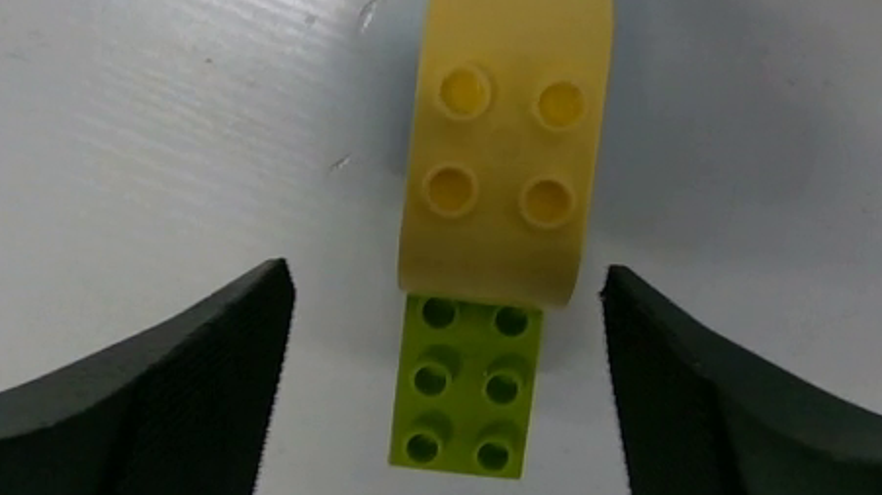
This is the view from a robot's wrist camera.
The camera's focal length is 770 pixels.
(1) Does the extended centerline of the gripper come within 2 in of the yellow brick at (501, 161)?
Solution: Yep.
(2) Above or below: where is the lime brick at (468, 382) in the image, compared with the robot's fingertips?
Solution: Below.
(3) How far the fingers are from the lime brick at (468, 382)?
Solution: 34 mm.
